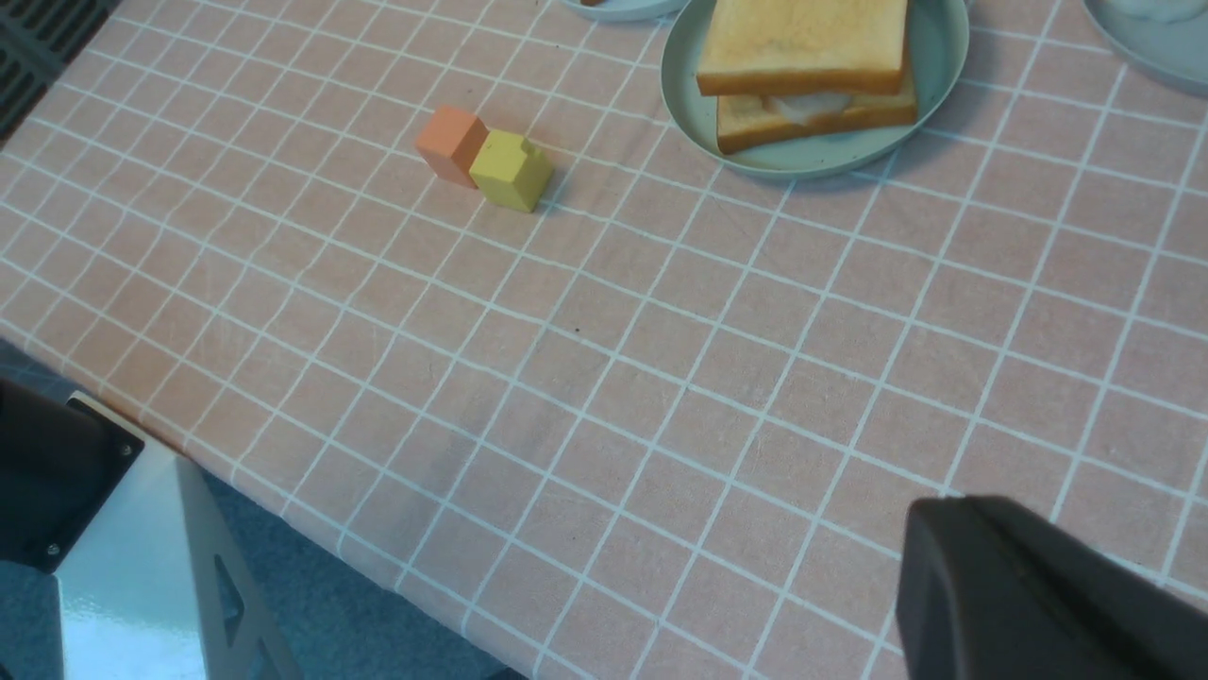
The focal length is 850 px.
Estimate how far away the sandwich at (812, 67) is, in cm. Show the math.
Actual size ≈ 11.9 cm
Endpoints: (696, 79), (908, 58)
Size in pixels = √((908 − 696)² + (79 − 58)²) = 213 px
Distance from the camera = focal length × actual size ÷ size in pixels = 850 × 11.9 ÷ 213 = 47.5 cm
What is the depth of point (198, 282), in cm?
62.2
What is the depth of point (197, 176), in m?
0.673
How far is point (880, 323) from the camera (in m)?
0.464
